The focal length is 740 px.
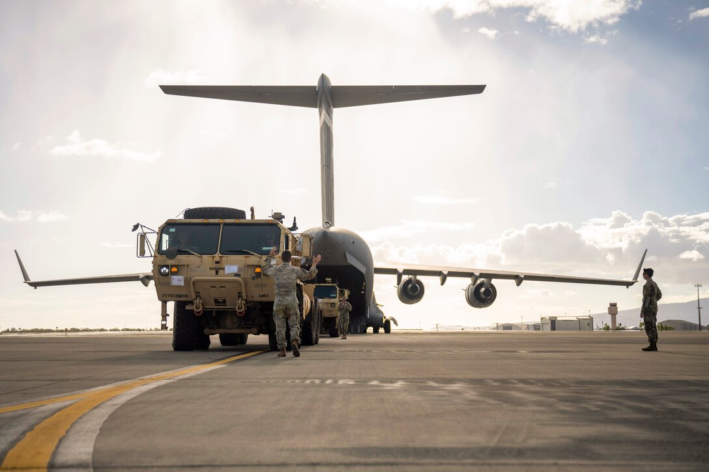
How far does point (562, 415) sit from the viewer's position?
15.4 feet

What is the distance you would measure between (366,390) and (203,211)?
32.9 feet

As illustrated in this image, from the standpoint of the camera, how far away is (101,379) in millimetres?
7492

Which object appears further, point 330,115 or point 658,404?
point 330,115

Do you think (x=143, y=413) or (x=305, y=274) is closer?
(x=143, y=413)

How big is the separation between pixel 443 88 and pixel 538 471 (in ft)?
104

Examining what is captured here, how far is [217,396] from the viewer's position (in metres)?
5.86

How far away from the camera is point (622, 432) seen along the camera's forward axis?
4.04 meters

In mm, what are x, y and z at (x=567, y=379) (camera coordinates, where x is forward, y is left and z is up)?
(7375, -2140, -1437)

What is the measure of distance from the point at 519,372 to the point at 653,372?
5.09 feet

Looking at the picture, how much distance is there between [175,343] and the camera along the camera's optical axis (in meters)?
14.5

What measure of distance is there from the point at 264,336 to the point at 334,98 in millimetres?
13214

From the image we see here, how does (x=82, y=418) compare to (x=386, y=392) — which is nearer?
(x=82, y=418)

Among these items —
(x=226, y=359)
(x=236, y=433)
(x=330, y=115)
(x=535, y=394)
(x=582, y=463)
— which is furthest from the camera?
(x=330, y=115)

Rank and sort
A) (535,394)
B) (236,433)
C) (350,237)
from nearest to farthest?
(236,433) < (535,394) < (350,237)

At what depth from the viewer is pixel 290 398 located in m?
5.69

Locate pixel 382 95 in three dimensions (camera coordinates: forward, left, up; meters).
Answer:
(37.25, -1.44, 7.13)

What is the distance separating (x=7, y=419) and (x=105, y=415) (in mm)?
578

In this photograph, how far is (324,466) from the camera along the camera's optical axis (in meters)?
3.17

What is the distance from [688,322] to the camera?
67188 mm

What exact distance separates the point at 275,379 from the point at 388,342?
1230 centimetres

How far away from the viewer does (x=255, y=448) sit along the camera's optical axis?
357 cm

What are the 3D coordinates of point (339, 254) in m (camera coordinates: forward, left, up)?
(27.53, 0.57, -0.68)
